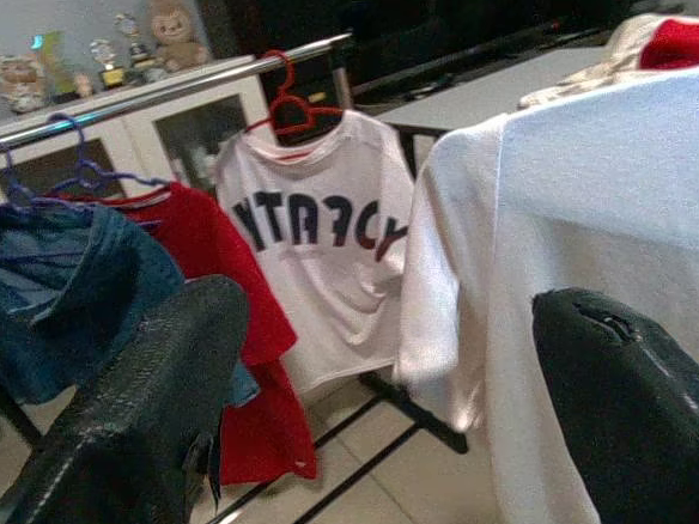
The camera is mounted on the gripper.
The surface at 295,163 and the surface at 637,406: distance?
Answer:
~81.0 cm
delta depth the surface at 295,163 vs the surface at 534,259?
Answer:
~51.3 cm
hey which is further back, the surface at 637,406 or the surface at 292,189
Answer:
The surface at 292,189
Estimate the distance from the camera to the surface at 484,255.
Answer:
~35.6 cm
the depth at the surface at 590,454?
Answer:
~8.0 cm
How far does the surface at 429,214 lie from the point of view of this shot?
Answer:
~37.8 cm
Distance from the surface at 429,214 to the surface at 590,454?
Answer:
~30.6 cm
